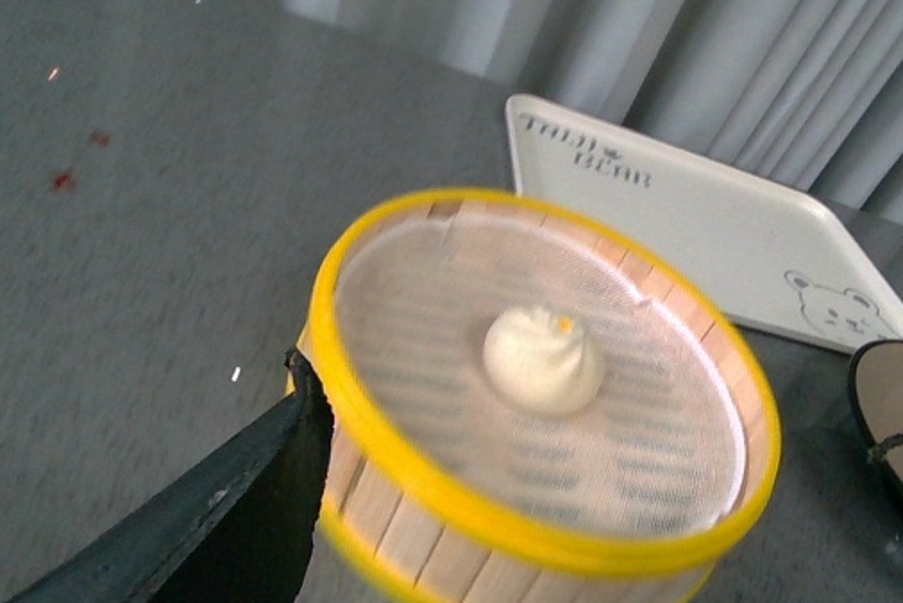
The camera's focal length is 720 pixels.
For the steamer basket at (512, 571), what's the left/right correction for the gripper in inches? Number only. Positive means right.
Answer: -0.9
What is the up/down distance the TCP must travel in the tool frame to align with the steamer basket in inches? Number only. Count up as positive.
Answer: -5.4
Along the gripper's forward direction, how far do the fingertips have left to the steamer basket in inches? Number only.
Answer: 2.9
